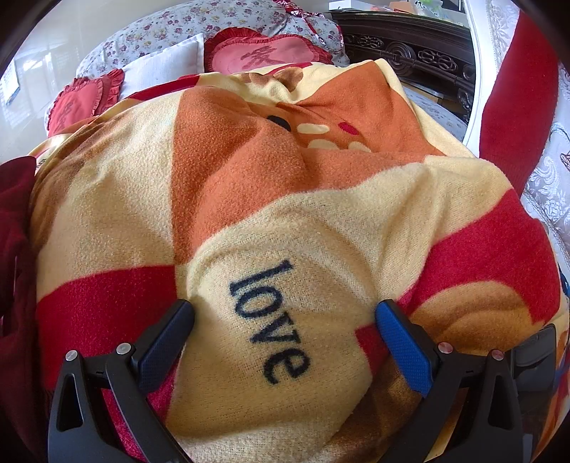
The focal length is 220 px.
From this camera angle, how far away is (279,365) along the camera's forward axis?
7.3 cm

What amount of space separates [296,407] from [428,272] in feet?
0.286

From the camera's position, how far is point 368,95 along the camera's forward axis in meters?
0.220

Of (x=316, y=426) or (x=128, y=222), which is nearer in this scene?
(x=316, y=426)

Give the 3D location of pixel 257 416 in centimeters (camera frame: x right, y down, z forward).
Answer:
(-1.0, 6.5, 6.1)

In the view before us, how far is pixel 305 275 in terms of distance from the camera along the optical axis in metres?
0.089

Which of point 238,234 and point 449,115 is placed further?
point 449,115

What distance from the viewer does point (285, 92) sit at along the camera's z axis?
0.844ft

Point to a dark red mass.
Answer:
[14, 221]

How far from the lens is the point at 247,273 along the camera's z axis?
0.291 feet

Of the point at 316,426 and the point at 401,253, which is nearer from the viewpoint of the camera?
the point at 316,426

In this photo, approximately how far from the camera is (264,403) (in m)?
0.064

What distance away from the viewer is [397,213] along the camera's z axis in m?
0.100

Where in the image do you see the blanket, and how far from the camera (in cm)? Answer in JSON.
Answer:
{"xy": [249, 171], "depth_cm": 11.2}

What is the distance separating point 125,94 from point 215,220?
673 mm

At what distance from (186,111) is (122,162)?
0.066m

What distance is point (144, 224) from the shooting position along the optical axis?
0.363 feet

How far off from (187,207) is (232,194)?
0.031m

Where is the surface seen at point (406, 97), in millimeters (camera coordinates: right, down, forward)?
(155, -183, 206)
